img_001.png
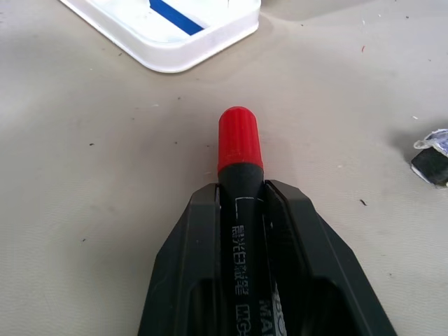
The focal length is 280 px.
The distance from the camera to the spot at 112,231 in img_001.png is 4.0 inches.
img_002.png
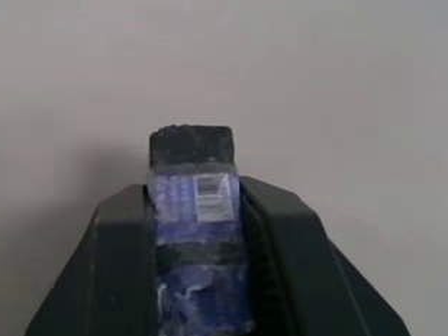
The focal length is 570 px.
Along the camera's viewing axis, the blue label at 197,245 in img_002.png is 3.2 inches out.
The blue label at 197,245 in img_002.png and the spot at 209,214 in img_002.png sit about 0.2 inches from each other.
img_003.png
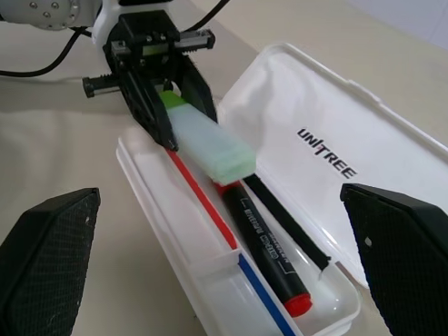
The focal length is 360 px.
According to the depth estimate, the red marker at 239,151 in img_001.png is 3.9 inches from the camera.
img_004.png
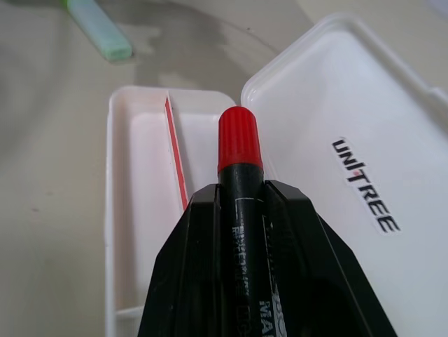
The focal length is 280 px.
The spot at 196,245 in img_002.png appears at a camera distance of 3.2 inches.
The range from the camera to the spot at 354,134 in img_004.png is 6.3 inches.
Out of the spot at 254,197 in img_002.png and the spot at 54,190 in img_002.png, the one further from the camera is the spot at 54,190 in img_002.png.
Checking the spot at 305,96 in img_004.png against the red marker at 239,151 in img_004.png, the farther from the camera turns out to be the spot at 305,96 in img_004.png.
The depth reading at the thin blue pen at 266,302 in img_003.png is 8.3 inches.
